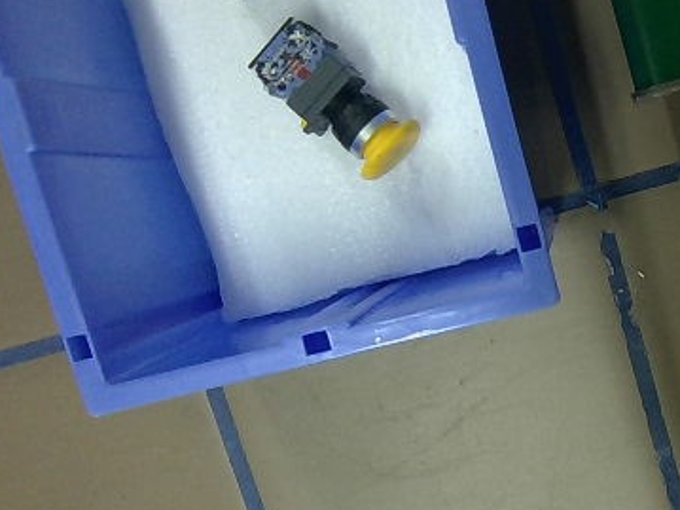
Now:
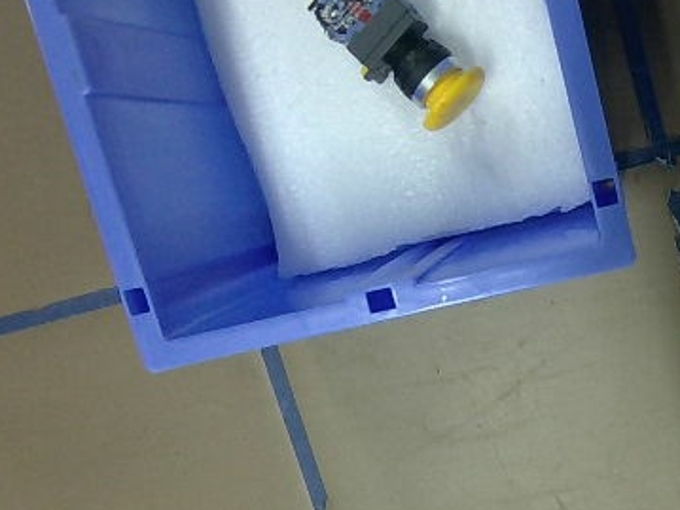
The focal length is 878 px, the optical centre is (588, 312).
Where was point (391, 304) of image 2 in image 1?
[327, 346]
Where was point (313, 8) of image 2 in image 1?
[254, 66]
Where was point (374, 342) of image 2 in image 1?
[317, 382]
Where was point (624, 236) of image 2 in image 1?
[548, 278]
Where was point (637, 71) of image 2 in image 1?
[567, 120]
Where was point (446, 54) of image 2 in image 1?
[382, 107]
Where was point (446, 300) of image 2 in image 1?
[381, 341]
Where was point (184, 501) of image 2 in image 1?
out of view
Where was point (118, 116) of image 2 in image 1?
[62, 171]
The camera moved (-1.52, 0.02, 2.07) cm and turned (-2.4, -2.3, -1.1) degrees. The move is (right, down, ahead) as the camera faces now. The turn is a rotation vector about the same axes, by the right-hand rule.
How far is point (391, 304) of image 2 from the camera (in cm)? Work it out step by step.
In image 1: (327, 346)
Lens distortion: small
Without the rotation = (327, 346) rotated by (2.4, 2.3, 1.1) degrees = (365, 304)
Disparity in x = 365 - 391 = -26 px
Pixels from centre = 365 - 588 = -223 px
Depth = (focal length · move right - pixels from centre · move ahead) / disparity = (878 · (-1.52) - (-223) · 2.07) / (-26) = (-1334.56 - (-461.61)) / (-26) = -872.95 / (-26) = 33.6 cm
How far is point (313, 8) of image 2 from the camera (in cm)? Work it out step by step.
In image 1: (254, 66)
Lens distortion: small
Without the rotation = (254, 66) rotated by (2.4, 2.3, 1.1) degrees = (295, 24)
Disparity in x = 295 - 313 = -18 px
Pixels from centre = 295 - 588 = -293 px
Depth = (focal length · move right - pixels from centre · move ahead) / disparity = (878 · (-1.52) - (-293) · 2.07) / (-18) = (-1334.56 - (-606.51)) / (-18) = -728.05 / (-18) = 40.4 cm
